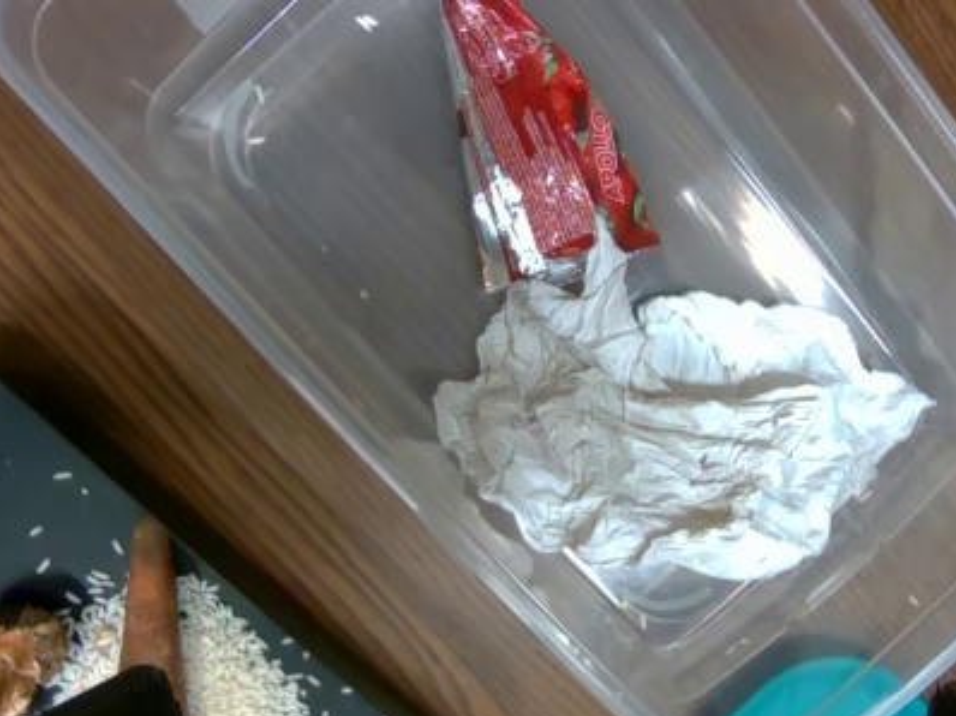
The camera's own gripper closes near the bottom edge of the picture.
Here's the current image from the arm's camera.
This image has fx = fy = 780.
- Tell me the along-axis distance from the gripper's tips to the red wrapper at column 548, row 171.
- 21.3 cm.
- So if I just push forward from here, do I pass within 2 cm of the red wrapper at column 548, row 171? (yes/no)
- No.
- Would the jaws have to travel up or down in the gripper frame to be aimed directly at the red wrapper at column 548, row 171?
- Up.
